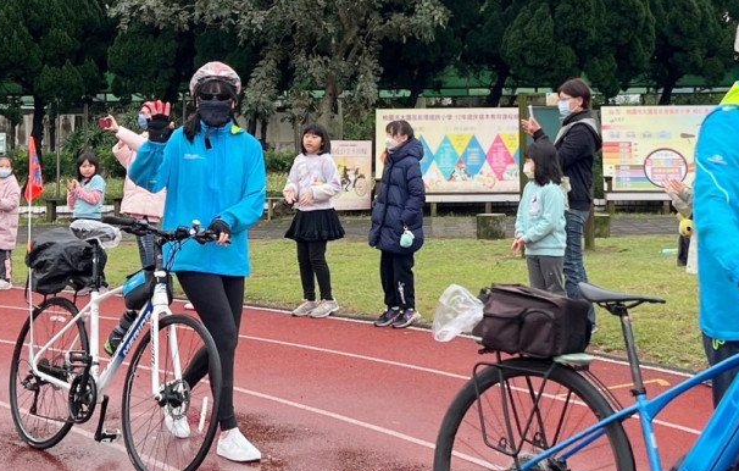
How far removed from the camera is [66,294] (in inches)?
263

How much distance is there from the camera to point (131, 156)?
702 cm

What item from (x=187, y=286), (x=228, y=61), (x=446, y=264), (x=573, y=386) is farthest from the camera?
(x=228, y=61)

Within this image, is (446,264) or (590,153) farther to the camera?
(446,264)

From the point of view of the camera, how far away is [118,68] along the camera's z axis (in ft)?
99.2

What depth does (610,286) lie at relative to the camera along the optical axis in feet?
42.4

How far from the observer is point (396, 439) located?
660cm

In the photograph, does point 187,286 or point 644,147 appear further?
point 644,147

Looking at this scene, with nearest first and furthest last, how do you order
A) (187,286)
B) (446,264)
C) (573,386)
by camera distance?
(573,386)
(187,286)
(446,264)

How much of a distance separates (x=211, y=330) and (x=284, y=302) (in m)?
6.39

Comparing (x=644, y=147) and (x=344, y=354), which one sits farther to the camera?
(x=644, y=147)

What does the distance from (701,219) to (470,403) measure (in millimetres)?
1061

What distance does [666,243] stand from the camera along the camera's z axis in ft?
60.4

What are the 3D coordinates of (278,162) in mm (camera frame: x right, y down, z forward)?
(-2030, -1627, 28221)

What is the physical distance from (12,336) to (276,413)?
406 cm

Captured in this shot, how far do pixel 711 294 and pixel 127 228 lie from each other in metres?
3.00

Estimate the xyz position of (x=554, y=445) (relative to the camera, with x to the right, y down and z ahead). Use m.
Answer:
(0.61, 0.70, 4.13)

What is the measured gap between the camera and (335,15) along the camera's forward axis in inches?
1076

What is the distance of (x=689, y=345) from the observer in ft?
29.8

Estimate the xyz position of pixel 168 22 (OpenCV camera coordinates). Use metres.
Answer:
(-4.65, -4.94, 29.31)

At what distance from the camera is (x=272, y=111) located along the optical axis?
27.9 metres

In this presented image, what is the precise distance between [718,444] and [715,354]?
402 mm

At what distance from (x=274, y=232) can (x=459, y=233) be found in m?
3.20
